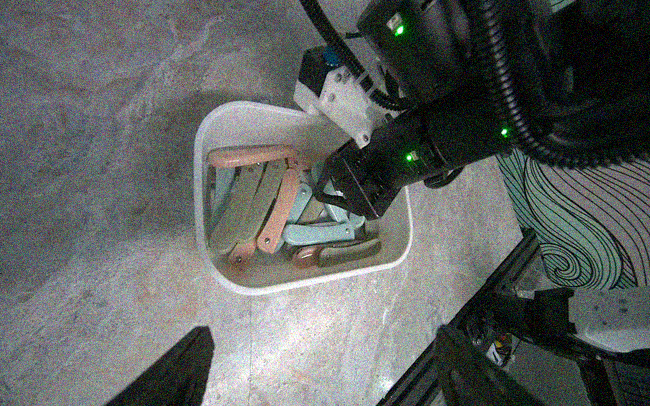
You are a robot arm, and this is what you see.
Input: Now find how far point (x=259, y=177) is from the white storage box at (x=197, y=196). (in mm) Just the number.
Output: 80
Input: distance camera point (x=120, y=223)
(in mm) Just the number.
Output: 203
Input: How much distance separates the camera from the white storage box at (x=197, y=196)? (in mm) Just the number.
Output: 179
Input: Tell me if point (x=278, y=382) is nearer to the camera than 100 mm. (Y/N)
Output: N
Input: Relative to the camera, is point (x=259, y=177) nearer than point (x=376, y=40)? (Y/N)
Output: N
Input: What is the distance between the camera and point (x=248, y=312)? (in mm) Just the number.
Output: 242
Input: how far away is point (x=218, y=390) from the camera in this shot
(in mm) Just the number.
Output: 217
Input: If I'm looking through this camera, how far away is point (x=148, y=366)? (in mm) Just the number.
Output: 196
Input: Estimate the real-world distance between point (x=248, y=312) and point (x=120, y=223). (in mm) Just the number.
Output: 143
